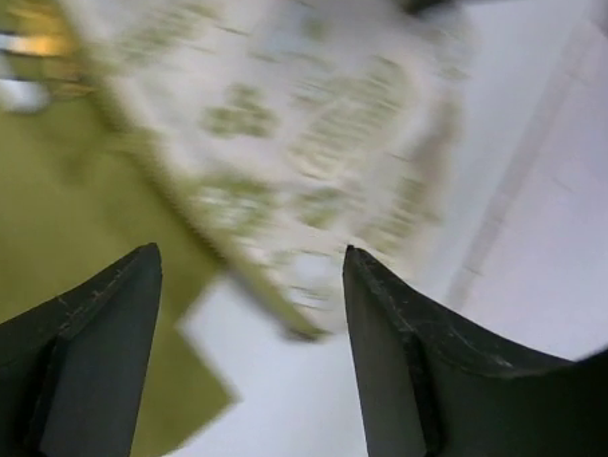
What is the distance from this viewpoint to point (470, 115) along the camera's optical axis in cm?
36.4

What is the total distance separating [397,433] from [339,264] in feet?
0.736

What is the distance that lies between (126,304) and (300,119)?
177 mm

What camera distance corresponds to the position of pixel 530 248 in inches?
15.88

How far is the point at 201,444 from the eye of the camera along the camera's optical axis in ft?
0.987

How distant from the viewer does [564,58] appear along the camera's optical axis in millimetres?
398

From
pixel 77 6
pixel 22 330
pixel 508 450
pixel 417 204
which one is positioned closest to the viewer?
pixel 508 450

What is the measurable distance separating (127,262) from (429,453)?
8.6 centimetres

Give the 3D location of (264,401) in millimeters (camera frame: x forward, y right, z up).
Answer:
(316, -24, -102)

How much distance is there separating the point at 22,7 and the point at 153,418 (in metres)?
0.195

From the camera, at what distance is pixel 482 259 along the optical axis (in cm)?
38.2

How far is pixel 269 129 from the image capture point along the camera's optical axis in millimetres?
270

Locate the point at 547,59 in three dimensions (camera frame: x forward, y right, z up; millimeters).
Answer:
(392, 181, 126)

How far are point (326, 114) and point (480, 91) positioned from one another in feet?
0.483

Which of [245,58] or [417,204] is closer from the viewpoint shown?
[245,58]

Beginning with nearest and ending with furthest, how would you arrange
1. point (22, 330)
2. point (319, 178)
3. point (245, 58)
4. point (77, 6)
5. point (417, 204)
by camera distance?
1. point (22, 330)
2. point (77, 6)
3. point (245, 58)
4. point (319, 178)
5. point (417, 204)

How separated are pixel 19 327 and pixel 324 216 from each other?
0.220 m

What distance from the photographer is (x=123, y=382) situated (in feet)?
0.378

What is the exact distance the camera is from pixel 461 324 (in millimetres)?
92

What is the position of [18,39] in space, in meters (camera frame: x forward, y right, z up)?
(0.209, -0.121, 0.080)

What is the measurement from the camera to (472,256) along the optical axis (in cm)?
37.9

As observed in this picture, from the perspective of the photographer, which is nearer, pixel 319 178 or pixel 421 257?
pixel 319 178

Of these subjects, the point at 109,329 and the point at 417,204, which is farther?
the point at 417,204
